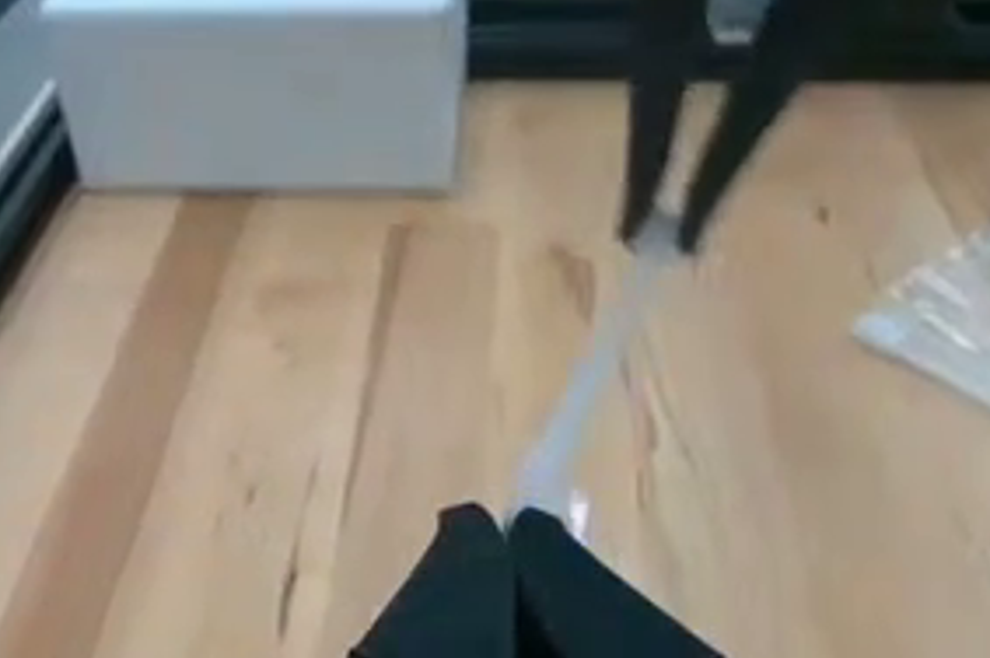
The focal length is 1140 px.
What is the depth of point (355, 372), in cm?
38.1
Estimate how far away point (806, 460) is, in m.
0.341
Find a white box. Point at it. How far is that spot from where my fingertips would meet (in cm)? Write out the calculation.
Where the fingertips would meet: pixel (513, 573), depth ≈ 11.0 cm
White box: pixel (260, 50), depth ≈ 42.8 cm
Ahead = object depth - fingertip depth = 42.8 - 11.0 = 31.8 cm
Right of the fingertips ≈ -6.6 cm
Down from the fingertips ≈ -14.1 cm
Distance = sqrt(ahead^2 + right^2 + down^2) = sqrt(31.8^2 + (-6.6)^2 + (-14.1)^2) = 35.4 cm
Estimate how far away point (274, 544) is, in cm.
32.4
